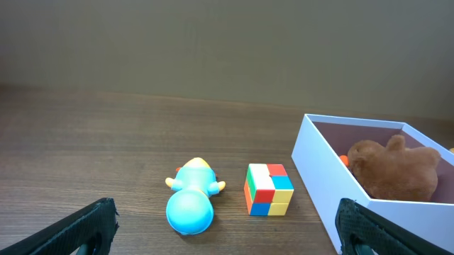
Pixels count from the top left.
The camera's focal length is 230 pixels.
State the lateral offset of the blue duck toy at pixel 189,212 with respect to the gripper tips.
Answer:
Left 4.0 centimetres
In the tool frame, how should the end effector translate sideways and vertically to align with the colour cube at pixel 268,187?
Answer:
Right 5.0 centimetres, down 11.7 centimetres
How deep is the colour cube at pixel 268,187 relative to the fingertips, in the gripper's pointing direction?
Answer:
Around 15.0 centimetres
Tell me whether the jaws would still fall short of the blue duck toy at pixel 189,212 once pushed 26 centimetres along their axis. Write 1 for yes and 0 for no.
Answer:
0
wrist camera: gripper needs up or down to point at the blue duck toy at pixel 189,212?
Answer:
Down
